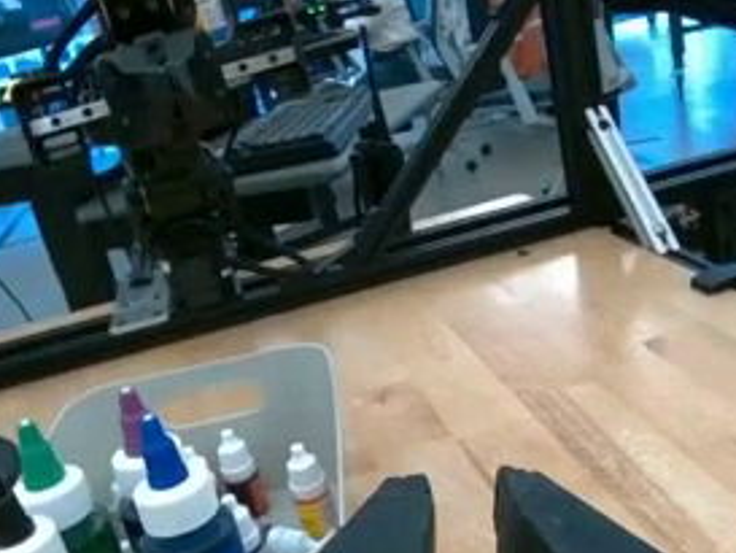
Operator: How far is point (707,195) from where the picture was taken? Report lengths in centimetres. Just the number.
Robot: 81.6
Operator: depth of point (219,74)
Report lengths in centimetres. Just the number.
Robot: 55.6
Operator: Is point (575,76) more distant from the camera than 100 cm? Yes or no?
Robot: no
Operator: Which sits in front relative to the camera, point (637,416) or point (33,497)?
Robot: point (33,497)
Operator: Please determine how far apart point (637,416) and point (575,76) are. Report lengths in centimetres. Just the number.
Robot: 39.2
